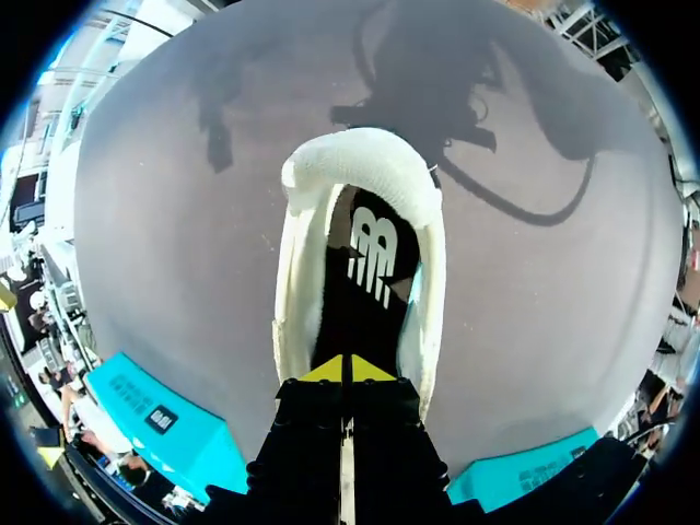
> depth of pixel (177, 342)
25.2 cm
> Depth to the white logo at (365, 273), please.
14.4 cm
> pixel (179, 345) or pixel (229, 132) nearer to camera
pixel (229, 132)
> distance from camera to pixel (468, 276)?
17.1 cm
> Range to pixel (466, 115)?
13.9 cm
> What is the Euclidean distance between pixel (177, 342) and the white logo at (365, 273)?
29.5 cm
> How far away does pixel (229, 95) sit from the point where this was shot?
16.2 cm
